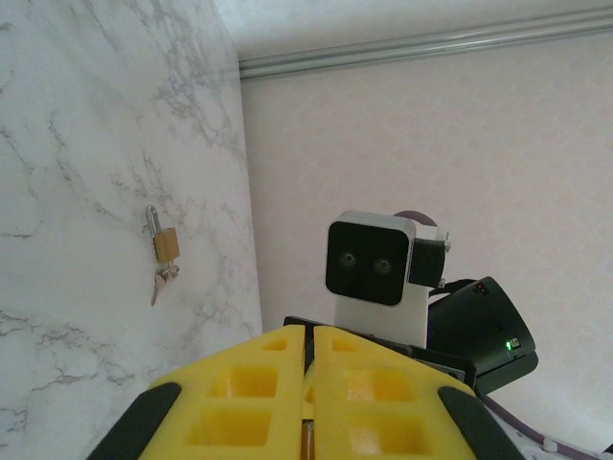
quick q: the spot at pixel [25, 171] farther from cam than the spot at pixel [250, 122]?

no

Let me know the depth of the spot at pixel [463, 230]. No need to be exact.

0.74 m

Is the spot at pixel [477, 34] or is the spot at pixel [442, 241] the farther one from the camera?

the spot at pixel [477, 34]

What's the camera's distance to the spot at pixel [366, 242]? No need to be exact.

0.19 m

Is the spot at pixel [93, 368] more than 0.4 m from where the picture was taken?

no

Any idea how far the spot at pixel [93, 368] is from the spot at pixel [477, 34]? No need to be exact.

0.85 m

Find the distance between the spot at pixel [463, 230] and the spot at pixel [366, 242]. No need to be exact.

0.62 m

